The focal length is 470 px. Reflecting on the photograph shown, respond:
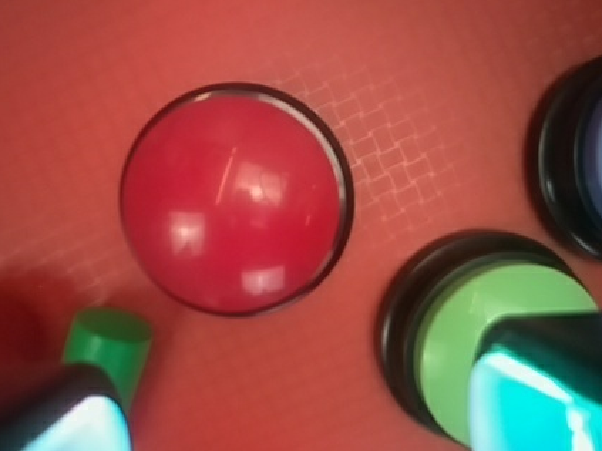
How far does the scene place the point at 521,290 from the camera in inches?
6.18

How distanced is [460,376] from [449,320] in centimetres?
2.0

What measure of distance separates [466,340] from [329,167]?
0.246 feet

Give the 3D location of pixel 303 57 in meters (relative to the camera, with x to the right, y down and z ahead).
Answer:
(0.001, -0.064, 0.178)

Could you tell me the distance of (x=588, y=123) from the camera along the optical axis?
0.537 feet

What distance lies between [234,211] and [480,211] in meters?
0.102

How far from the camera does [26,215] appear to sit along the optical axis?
178mm

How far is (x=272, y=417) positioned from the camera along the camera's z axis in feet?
0.633

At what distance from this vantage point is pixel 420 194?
0.187 metres

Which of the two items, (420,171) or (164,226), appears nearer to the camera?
(164,226)

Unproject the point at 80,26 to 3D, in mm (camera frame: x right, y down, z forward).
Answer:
(-83, -75, 172)

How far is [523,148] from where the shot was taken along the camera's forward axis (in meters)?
0.188

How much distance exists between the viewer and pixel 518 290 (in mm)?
157

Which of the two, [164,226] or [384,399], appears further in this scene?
[384,399]

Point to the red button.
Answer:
(234, 201)

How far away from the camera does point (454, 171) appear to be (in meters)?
0.187

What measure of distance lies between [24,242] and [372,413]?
15.6 cm
